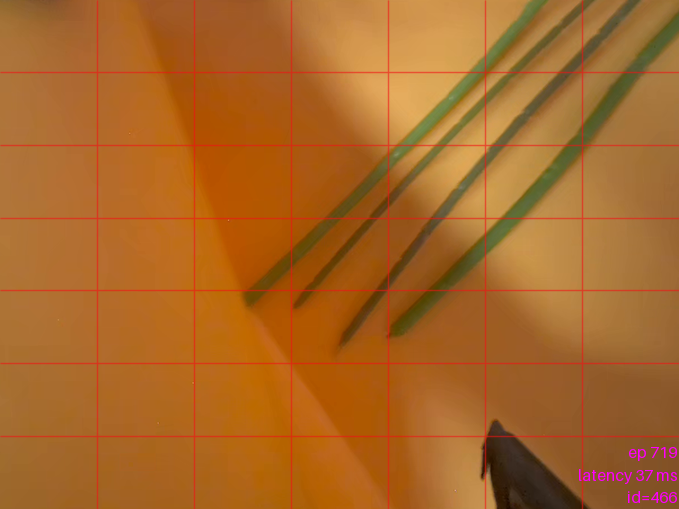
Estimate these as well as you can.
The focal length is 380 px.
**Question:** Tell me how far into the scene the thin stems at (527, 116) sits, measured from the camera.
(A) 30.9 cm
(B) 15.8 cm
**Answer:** B

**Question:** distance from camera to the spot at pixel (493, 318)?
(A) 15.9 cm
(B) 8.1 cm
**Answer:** A

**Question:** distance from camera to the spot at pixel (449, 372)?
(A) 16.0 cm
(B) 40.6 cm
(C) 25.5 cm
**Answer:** A

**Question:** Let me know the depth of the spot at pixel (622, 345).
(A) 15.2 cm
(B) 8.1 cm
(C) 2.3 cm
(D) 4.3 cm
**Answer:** A

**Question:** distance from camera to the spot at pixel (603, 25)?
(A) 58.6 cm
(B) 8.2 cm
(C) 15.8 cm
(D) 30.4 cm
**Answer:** C

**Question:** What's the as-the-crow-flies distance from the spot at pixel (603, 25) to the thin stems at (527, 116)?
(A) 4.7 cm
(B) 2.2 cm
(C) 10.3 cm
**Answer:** A

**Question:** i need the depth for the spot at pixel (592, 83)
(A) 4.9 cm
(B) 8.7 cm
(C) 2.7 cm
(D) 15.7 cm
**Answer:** D

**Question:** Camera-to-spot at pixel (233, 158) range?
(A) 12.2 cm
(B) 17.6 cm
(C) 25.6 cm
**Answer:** B

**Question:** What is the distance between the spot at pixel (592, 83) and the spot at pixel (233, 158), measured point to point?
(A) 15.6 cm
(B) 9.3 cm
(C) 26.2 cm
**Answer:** A

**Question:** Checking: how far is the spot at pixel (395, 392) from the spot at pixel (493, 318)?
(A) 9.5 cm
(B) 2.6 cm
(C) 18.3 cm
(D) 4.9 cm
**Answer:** D

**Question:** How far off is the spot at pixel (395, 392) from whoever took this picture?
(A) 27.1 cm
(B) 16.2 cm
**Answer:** B

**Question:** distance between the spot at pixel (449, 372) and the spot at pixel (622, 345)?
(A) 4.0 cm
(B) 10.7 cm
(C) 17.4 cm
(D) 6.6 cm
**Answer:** D

